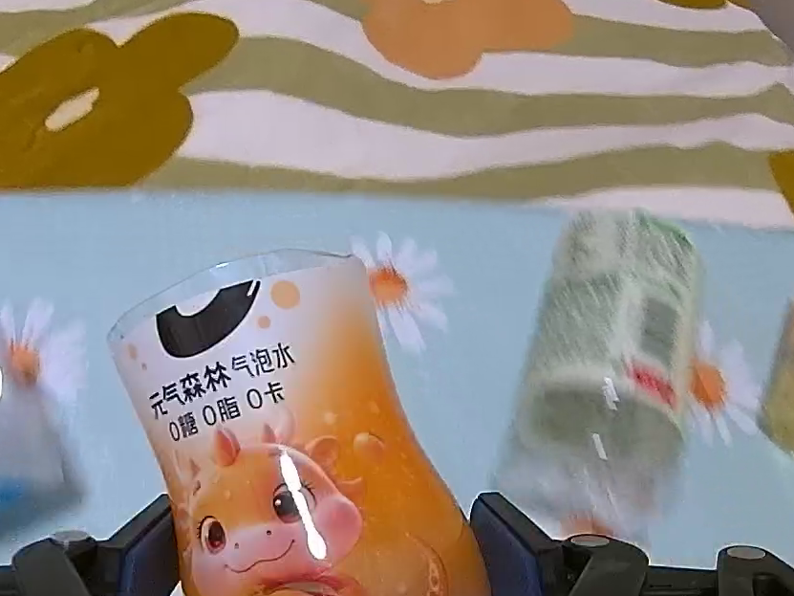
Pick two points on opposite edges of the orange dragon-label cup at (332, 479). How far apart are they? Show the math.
Physical span ≈ 4.6 cm
Opposite edges: (175, 524), (423, 454)
Span in the image = √((423 − 175)² + (524 − 454)²) = 258 px
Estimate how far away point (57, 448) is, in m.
0.24
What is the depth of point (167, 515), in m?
0.13
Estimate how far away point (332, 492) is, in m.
0.12
